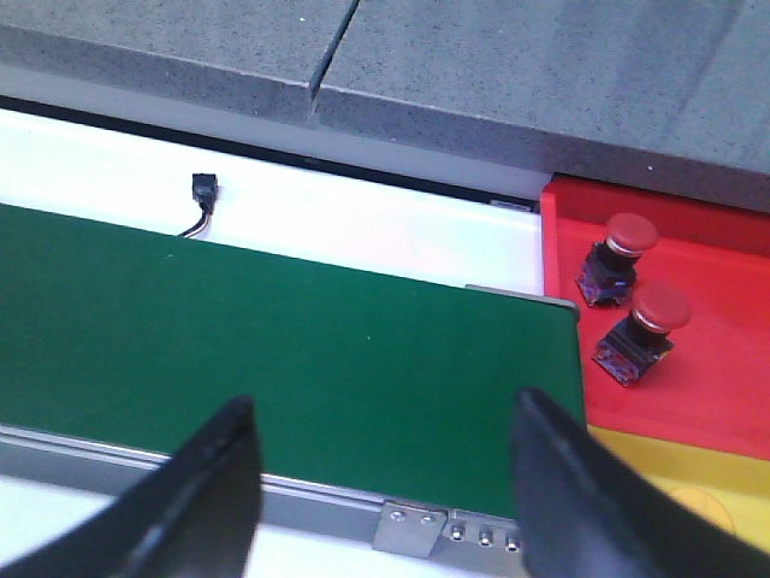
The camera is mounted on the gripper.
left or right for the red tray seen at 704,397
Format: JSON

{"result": "right"}

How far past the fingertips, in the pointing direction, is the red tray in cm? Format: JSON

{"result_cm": 29.0}

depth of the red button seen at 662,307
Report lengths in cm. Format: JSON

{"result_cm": 39.8}

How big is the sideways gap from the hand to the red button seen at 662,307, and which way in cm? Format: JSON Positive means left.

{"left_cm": -18.3}

